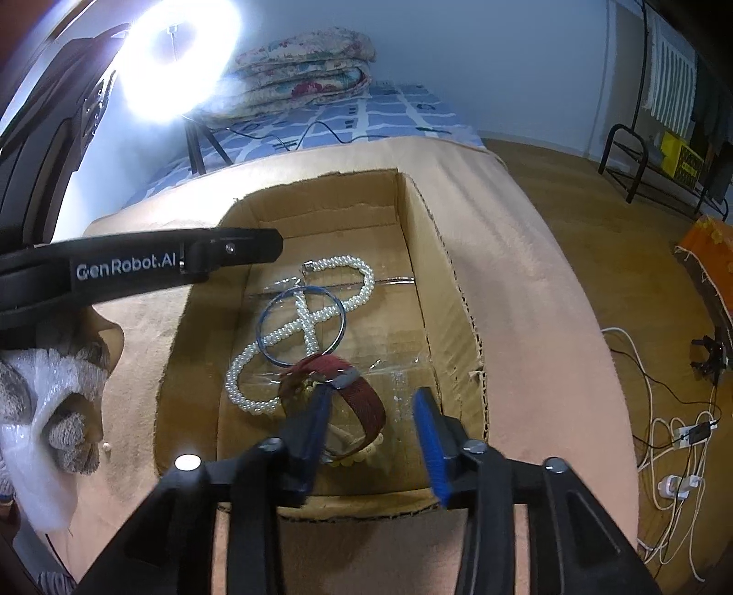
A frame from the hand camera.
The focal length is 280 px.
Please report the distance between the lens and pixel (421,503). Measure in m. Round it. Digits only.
0.09
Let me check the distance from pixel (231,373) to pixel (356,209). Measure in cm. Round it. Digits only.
19
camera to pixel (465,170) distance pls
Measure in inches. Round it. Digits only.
14
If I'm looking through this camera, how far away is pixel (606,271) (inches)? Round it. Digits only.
26
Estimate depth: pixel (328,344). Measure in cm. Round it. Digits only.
21
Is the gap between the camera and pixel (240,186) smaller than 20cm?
no
